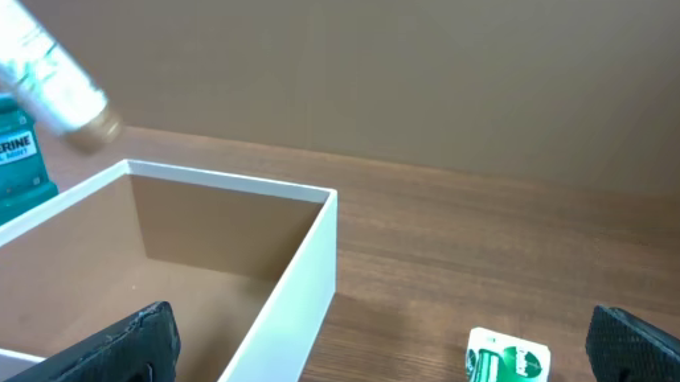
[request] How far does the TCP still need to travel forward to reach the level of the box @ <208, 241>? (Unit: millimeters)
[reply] 244 millimeters.
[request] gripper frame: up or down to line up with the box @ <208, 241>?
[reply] Down.
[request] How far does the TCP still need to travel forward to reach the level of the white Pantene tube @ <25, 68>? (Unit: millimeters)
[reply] 239 millimeters.
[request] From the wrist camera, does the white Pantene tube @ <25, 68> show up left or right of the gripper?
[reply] Left.
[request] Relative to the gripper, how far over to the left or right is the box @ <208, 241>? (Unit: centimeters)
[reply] Left 16.6 centimeters.
